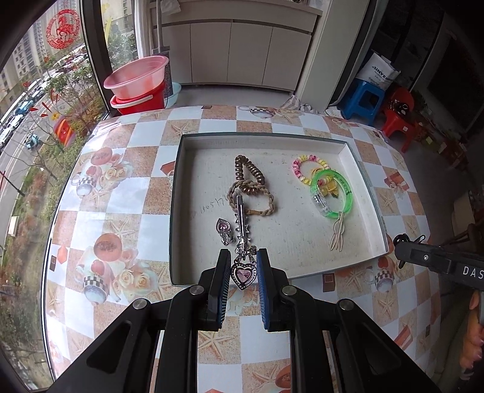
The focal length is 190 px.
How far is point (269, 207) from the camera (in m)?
0.253
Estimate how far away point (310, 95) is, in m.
1.250
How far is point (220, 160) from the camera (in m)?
0.282
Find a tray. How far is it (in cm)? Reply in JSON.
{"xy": [296, 235], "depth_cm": 23.9}
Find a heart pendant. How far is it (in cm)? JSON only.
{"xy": [244, 273], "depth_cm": 12.7}
